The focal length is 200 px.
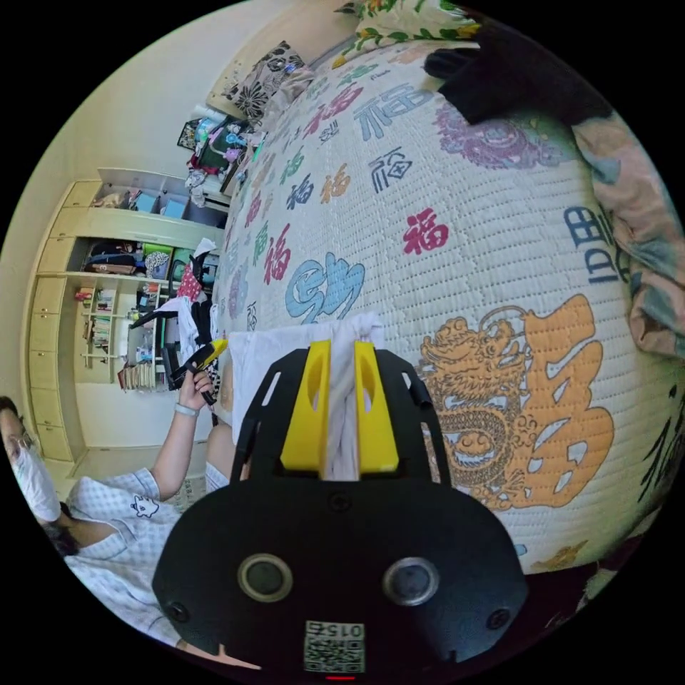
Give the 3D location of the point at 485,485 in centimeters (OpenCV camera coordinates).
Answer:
(11.7, 11.0, 11.3)

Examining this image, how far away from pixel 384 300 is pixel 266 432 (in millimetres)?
163

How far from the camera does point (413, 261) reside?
168 millimetres

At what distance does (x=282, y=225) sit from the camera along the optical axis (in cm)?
34.3

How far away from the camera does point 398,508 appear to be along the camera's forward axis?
0.042 metres

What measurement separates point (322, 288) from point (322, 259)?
4.2 cm

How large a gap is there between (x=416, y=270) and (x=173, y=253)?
2.707 meters

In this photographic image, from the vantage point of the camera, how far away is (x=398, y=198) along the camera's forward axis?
17.6 cm

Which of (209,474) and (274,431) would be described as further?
(209,474)

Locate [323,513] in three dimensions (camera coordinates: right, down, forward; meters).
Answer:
(-0.004, 0.043, 0.042)

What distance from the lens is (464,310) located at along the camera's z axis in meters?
0.138

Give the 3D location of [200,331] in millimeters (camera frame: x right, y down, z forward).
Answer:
(-521, -62, 645)

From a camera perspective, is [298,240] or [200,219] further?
[200,219]

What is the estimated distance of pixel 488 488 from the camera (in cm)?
11.1

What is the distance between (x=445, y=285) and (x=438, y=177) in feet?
0.385

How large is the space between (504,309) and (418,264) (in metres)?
0.084

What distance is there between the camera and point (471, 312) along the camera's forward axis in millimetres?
134

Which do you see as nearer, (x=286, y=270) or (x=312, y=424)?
(x=312, y=424)

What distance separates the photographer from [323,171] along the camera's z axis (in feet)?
0.873

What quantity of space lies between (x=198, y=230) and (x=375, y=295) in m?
2.769

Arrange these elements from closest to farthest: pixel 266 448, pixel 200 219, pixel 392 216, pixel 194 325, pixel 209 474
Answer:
pixel 266 448 → pixel 392 216 → pixel 209 474 → pixel 194 325 → pixel 200 219

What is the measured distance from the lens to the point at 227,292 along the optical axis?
0.610 metres

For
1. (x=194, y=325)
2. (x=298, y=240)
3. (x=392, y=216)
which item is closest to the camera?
(x=392, y=216)
